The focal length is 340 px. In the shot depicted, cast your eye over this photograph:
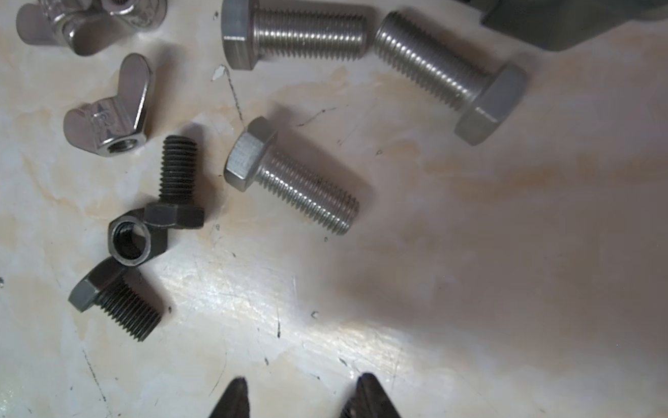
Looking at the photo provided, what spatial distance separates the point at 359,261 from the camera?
0.467ft

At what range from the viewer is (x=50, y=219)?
150 millimetres

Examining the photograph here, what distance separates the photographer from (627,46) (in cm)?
12.9

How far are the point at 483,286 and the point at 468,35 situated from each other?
0.089m

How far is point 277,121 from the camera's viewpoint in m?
0.139

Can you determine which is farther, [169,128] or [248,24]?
[169,128]

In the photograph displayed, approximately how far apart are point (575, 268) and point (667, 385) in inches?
2.08

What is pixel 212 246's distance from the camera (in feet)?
0.477

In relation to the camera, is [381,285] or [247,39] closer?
[247,39]

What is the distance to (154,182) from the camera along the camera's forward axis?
0.144 m

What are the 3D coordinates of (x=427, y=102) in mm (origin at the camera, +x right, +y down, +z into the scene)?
(35, -38, 135)

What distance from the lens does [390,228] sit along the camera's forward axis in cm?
14.0

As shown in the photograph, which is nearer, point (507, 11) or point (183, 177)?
point (507, 11)

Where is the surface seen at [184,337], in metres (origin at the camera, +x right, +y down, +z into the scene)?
(-0.068, 0.054, 0.150)

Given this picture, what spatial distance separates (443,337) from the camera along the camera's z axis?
14.3 centimetres

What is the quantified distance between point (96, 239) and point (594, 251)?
207mm

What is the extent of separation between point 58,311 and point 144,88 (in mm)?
111

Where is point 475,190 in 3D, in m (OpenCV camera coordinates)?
(0.054, -0.007, 0.137)

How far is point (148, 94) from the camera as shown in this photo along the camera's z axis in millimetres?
126

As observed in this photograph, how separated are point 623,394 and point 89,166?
23.6 cm

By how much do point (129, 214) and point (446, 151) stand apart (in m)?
0.129
